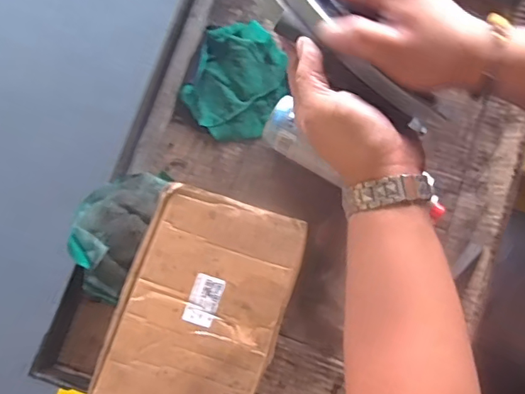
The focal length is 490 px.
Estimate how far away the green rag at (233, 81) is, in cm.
61.8
